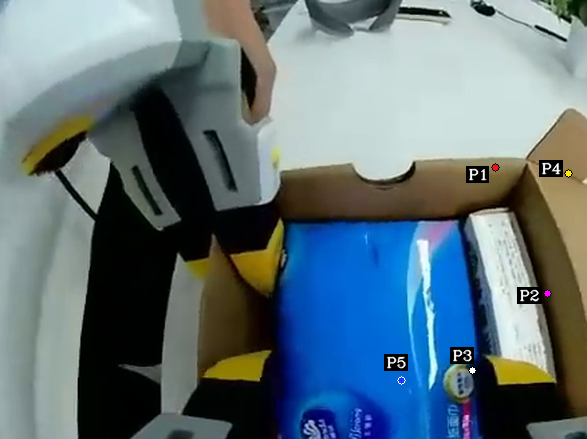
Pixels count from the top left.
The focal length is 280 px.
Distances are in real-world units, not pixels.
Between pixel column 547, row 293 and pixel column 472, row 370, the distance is 51 mm.
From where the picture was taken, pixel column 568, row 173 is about 103 mm away.
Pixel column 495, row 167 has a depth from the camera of 108 mm.
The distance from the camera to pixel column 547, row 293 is 86 mm.
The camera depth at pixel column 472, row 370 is 91 mm.
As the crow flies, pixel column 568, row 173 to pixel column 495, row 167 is 61 mm.
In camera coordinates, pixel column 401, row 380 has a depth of 96 mm.
